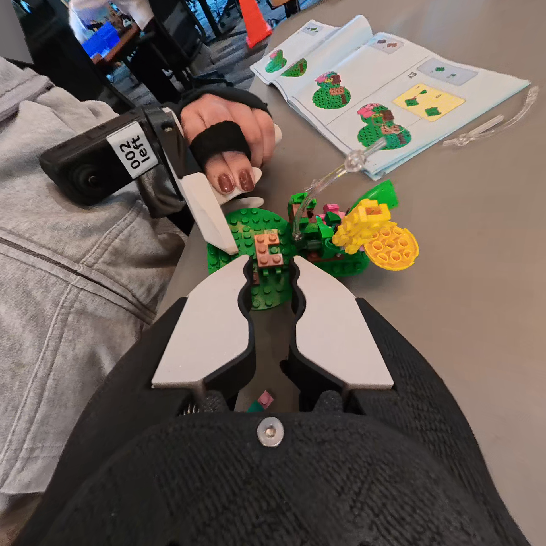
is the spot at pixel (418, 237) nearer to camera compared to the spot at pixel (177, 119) yes
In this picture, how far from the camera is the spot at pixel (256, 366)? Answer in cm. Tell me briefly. I'd say 16.4 cm.
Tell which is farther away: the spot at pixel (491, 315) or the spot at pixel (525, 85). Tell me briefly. I think the spot at pixel (525, 85).
